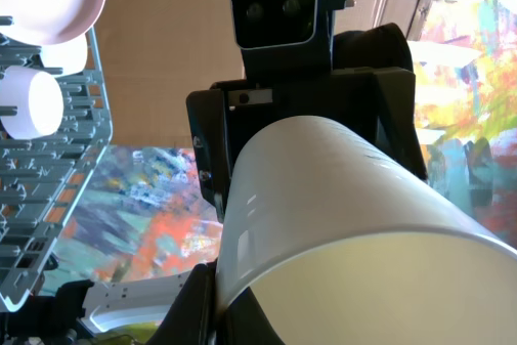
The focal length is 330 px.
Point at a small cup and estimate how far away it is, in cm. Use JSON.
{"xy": [29, 92], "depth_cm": 47.0}
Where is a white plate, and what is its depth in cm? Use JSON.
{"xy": [52, 3], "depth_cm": 47.0}
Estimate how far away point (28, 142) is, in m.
0.47
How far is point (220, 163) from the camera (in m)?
0.16
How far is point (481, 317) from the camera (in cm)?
9.1
